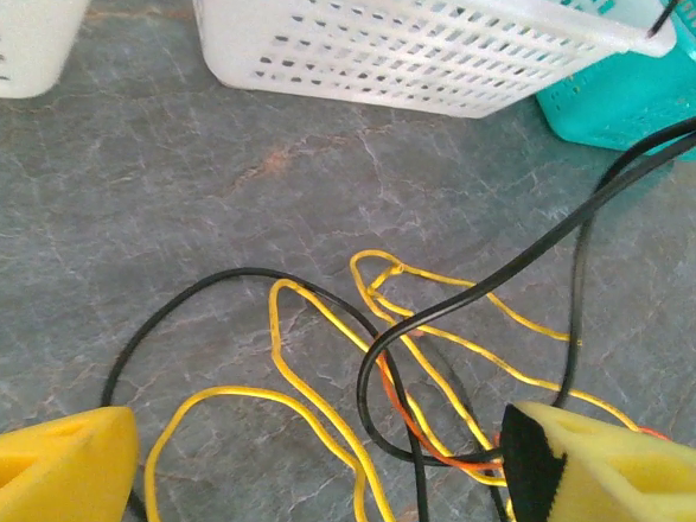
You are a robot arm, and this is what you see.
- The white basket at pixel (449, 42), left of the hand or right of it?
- Right, as far as I can tell.
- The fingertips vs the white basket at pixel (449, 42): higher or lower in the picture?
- In the picture, the fingertips appear lower than the white basket at pixel (449, 42).
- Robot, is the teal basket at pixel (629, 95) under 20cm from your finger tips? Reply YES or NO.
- NO.
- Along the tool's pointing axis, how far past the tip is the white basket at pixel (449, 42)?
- Still 16.2cm.
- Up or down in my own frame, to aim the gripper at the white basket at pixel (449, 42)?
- Shift up.
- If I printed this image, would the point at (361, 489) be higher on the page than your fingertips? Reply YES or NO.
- NO.
